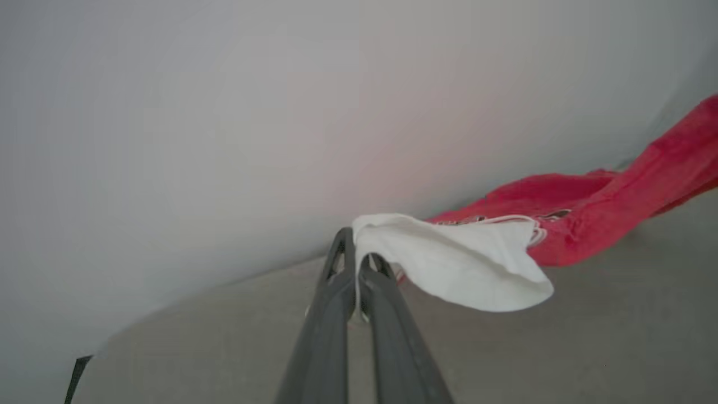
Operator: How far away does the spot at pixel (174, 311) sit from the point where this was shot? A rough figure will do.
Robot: ~35 cm
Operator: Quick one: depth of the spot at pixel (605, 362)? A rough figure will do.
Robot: ~24 cm
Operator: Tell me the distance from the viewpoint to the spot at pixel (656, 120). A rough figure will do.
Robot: ~46 cm
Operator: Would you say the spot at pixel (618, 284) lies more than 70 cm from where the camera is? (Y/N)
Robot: N
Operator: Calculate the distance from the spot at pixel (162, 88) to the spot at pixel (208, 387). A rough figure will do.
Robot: ~30 cm
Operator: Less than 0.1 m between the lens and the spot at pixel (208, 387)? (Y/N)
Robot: N
